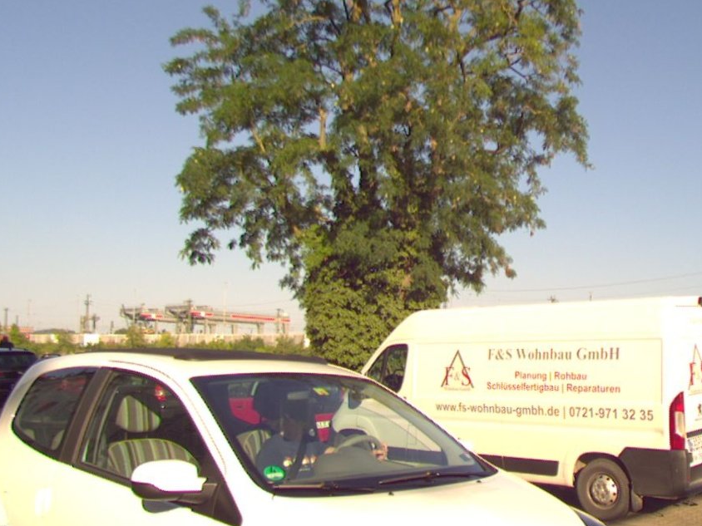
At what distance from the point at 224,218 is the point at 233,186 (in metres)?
2.03

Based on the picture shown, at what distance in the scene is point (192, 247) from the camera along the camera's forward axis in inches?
892

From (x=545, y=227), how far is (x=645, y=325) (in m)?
13.4

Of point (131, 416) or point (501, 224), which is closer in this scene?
point (131, 416)

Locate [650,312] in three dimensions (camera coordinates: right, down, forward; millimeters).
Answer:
(3221, 501, 8603)

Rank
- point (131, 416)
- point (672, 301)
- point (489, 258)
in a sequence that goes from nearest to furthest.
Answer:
1. point (131, 416)
2. point (672, 301)
3. point (489, 258)

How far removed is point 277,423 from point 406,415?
35.5 inches

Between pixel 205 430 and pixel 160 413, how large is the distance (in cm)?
63

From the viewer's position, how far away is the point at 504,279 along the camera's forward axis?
21.7m

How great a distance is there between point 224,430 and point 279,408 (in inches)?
34.2

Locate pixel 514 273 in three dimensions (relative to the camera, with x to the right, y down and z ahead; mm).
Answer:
(4344, 268, 21740)

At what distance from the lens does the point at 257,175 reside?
2434 cm

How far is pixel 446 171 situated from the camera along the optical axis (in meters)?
21.1

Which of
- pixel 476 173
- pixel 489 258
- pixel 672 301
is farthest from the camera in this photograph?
pixel 489 258

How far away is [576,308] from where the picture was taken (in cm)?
930

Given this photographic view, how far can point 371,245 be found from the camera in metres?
20.3

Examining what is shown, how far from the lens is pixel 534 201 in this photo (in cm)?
2201

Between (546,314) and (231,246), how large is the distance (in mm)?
16810

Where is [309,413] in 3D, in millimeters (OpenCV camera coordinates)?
(-208, 753, 4288)

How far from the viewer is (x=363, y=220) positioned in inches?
851

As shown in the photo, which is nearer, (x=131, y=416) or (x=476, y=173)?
(x=131, y=416)

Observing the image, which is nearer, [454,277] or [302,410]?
[302,410]

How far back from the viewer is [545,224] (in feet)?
71.7
